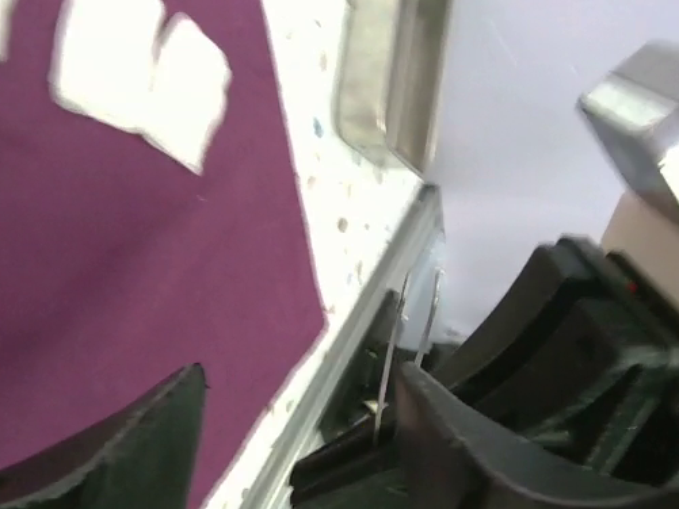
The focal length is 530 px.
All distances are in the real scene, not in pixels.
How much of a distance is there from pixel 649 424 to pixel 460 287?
2.331ft

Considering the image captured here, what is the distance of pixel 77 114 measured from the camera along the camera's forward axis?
0.755ft

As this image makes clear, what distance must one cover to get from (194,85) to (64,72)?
80 mm

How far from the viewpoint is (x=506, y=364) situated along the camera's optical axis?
164mm

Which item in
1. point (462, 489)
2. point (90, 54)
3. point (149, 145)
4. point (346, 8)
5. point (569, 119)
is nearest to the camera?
point (462, 489)

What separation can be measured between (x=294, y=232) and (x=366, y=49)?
0.560 ft

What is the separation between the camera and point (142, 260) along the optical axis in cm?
27.3

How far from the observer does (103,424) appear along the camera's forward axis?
96 millimetres

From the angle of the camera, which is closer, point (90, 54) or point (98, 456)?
point (98, 456)

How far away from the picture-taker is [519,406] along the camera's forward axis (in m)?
0.147

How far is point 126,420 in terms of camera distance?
0.097 meters

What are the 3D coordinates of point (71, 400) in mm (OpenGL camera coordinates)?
(-126, -68, -241)

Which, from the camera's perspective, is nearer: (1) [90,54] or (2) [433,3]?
(1) [90,54]

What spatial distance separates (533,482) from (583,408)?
78 millimetres

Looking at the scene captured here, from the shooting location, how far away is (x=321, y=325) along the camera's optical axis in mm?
473

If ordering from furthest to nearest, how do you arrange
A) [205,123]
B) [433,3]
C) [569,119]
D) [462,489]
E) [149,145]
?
1. [569,119]
2. [433,3]
3. [205,123]
4. [149,145]
5. [462,489]

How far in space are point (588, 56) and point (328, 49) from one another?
305 millimetres

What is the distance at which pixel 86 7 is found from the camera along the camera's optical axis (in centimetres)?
22.7

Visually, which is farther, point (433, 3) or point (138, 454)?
point (433, 3)

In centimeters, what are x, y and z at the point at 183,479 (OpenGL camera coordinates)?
(-3.6, -5.2, -11.8)

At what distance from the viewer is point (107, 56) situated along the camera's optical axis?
239 mm

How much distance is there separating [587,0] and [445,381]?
51.2 cm

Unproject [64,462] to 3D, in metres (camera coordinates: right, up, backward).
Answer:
(-0.042, -0.032, -0.078)
